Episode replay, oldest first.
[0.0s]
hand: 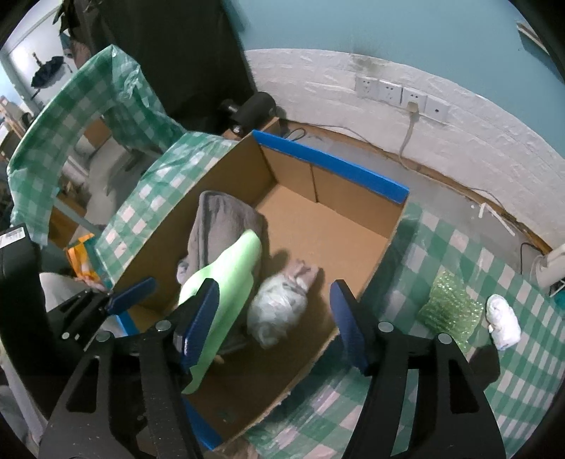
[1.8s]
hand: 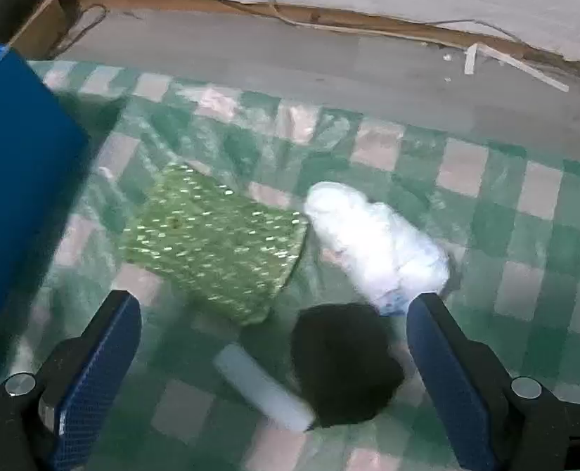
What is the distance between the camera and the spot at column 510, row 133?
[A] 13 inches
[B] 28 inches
B
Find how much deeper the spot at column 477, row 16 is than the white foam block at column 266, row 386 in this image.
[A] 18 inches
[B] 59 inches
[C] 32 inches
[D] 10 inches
A
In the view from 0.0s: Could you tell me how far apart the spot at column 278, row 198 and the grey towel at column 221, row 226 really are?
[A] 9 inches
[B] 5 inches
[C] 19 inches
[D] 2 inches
B
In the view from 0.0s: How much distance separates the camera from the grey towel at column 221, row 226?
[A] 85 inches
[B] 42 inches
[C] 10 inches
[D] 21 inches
C
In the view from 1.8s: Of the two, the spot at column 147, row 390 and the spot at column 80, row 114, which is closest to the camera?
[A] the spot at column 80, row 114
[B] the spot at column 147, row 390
B
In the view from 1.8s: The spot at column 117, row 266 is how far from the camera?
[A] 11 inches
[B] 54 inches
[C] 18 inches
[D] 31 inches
A
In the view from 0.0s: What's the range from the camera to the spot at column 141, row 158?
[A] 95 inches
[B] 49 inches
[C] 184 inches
B
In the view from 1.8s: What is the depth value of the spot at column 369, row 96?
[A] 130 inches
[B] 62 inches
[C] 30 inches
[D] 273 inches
C
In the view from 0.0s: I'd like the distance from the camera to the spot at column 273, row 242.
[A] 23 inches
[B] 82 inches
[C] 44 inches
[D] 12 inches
D
